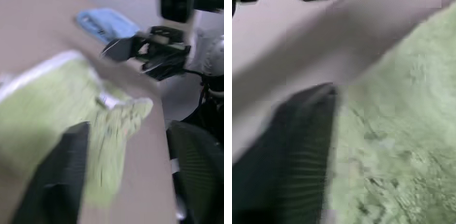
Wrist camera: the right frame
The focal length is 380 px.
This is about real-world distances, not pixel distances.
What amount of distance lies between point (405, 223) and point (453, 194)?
0.081 feet

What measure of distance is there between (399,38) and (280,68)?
0.368 feet

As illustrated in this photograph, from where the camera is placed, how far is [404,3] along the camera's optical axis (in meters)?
0.30

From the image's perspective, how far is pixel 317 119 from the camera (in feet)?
0.28

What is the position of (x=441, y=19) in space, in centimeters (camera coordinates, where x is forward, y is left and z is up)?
(23.6, -6.2, 5.9)

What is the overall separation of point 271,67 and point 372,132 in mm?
157

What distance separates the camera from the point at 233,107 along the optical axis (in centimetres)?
33.6

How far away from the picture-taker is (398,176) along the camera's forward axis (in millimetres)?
185

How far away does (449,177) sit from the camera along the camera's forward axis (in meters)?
0.18

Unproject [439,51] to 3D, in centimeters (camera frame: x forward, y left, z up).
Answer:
(22.7, -5.8, 3.7)

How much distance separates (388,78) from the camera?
0.797ft

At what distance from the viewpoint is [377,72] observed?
0.25m

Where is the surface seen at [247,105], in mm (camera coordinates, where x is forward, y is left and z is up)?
(326, 76, 6)

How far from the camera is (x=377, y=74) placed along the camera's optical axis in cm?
25.1

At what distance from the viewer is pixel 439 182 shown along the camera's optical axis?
0.574 feet

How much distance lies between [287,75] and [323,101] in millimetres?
235
